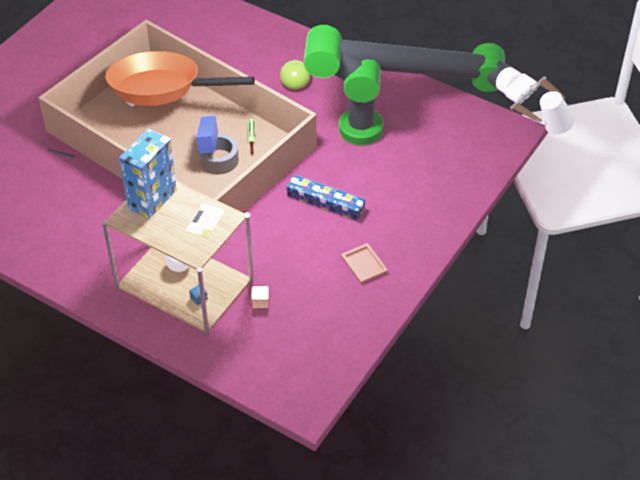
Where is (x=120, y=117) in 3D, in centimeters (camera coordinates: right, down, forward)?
(-53.4, -32.8, 339.0)

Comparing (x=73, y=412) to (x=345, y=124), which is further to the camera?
(x=73, y=412)

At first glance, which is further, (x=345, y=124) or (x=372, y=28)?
(x=372, y=28)

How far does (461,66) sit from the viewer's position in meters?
3.334

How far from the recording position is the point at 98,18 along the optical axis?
12.020 ft

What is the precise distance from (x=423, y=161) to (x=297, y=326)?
0.622m

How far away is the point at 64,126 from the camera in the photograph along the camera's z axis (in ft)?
10.745

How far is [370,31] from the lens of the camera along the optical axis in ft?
15.113

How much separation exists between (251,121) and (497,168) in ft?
2.158

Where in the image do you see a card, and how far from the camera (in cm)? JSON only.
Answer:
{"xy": [205, 220], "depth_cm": 283.9}

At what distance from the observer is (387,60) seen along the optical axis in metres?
3.218

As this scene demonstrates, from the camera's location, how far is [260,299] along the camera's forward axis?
2.946m

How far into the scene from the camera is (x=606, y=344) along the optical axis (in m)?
3.689

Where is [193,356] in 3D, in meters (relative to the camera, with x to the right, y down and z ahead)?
(-0.288, 0.265, 2.882)

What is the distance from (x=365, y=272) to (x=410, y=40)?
1745 mm

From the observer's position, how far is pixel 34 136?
3.348 metres

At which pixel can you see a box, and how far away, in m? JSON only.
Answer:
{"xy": [326, 197], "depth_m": 3.151}

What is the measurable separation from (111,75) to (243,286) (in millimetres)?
732
